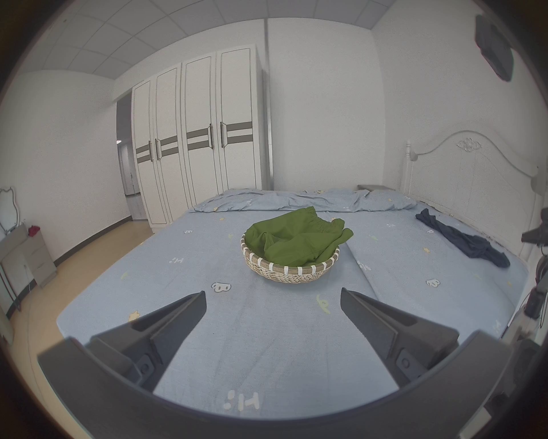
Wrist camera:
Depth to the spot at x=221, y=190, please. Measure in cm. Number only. 144.7
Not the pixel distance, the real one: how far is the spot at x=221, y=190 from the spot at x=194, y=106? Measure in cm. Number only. 91.6
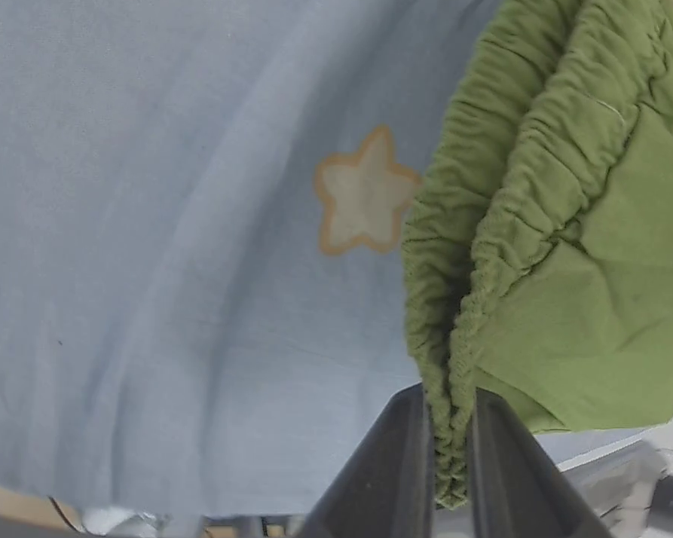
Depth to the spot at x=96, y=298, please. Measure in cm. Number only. 9.5
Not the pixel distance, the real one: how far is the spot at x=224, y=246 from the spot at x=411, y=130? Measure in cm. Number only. 6.0
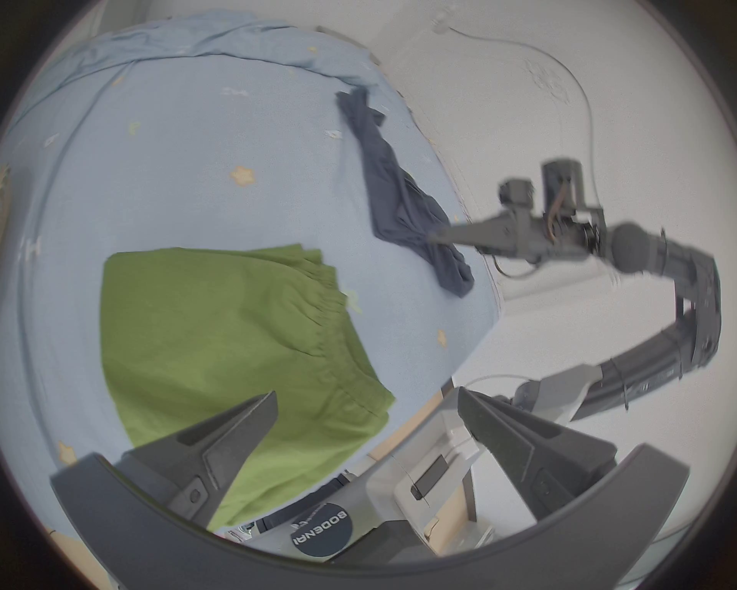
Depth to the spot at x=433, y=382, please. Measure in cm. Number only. 35.2
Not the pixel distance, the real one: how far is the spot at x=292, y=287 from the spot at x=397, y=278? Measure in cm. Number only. 20.0
